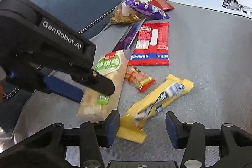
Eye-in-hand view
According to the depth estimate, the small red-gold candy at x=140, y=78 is 0.23 m from the camera.
